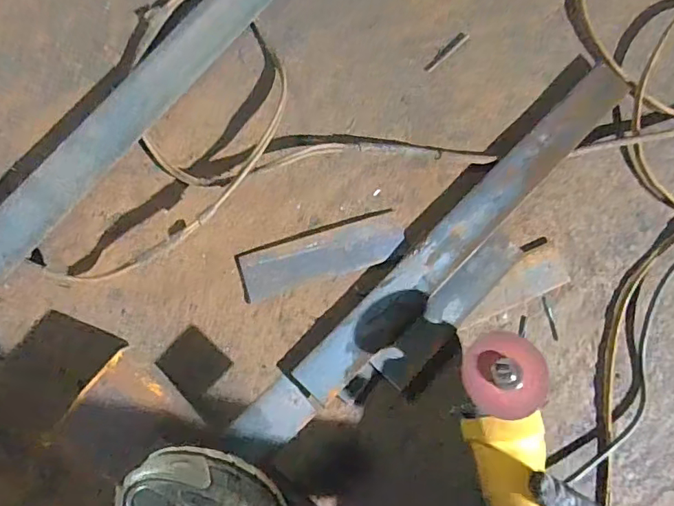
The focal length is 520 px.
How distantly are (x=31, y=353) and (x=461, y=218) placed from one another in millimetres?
442

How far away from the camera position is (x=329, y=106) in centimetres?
55.1

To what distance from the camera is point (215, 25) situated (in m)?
0.527

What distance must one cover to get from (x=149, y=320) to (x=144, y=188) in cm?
13.2

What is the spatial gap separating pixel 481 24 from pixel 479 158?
15.0 cm

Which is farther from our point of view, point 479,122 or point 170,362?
point 479,122

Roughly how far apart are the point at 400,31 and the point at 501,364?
0.361 meters

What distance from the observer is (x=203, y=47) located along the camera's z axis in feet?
1.722

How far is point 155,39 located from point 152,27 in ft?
0.043

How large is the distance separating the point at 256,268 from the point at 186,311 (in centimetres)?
8.1

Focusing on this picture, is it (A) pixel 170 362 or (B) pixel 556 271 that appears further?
(B) pixel 556 271

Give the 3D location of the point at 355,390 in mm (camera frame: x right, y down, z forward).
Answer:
(18, 138, 522)

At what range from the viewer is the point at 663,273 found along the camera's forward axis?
578 millimetres

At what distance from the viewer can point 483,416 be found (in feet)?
1.559

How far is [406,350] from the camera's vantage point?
0.528 meters

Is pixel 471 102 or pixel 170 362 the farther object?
pixel 471 102

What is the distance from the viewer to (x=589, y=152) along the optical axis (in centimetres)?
57.2

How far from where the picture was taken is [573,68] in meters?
0.580

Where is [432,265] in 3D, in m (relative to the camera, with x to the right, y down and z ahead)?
(0.099, 0.013, 0.535)

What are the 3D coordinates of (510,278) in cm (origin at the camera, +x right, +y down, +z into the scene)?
(18.6, 2.8, 55.4)

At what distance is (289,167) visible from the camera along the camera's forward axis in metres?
0.536
